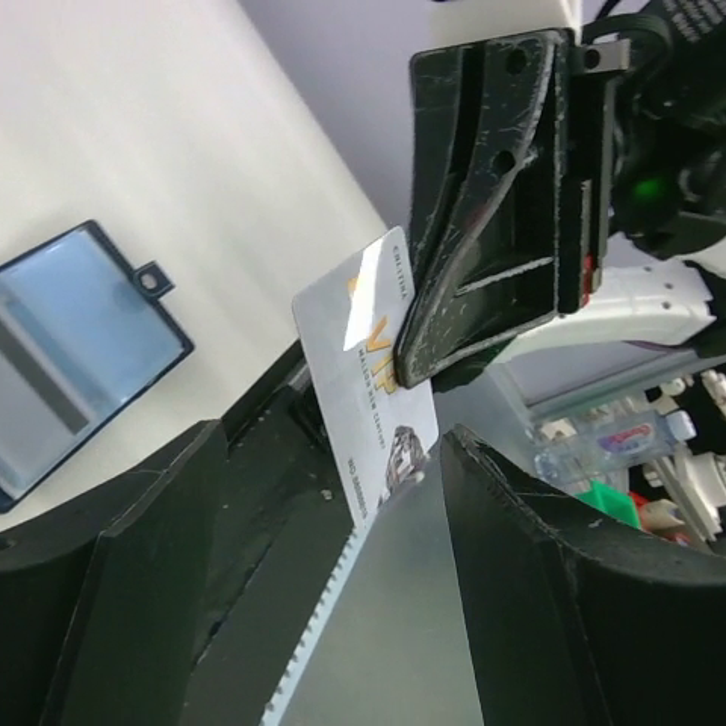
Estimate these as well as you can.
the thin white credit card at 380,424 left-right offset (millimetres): 16 to the right
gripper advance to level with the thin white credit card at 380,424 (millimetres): 26
